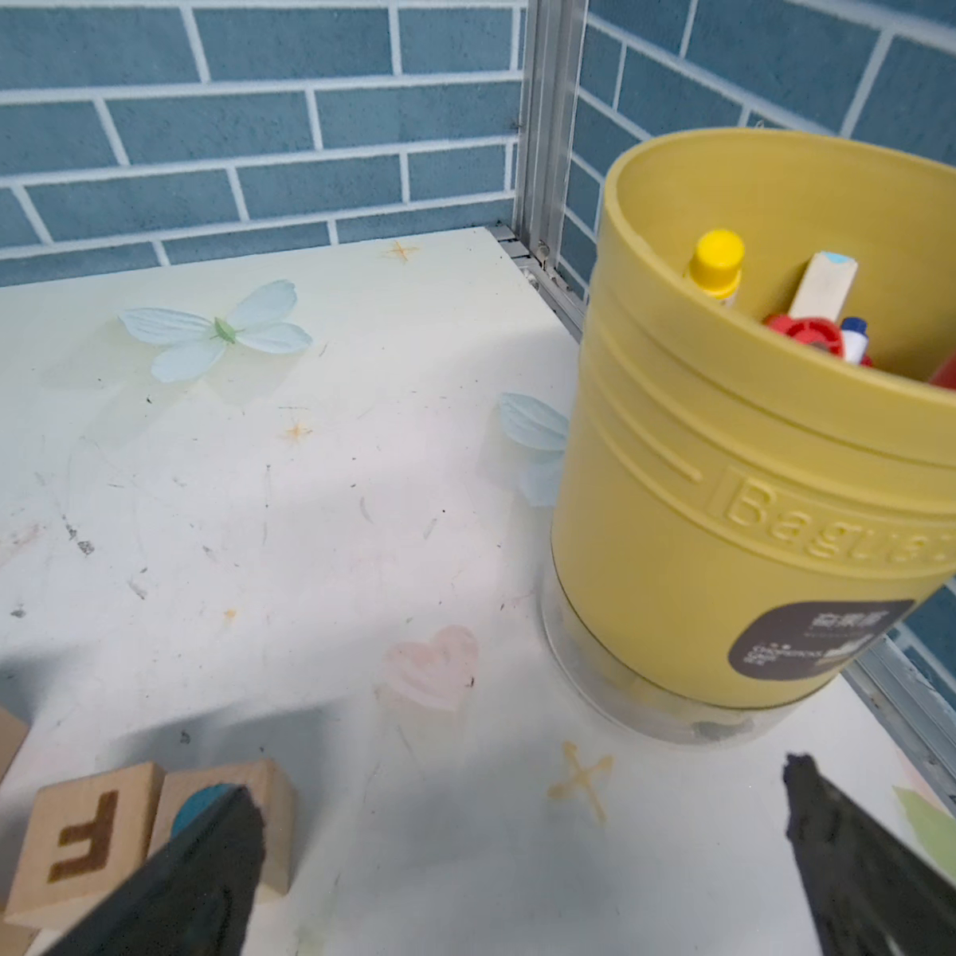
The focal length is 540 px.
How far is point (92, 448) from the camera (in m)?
0.270
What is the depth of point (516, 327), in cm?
37.1
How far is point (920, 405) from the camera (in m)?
0.078
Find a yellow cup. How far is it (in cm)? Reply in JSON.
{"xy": [814, 515], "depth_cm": 10.0}
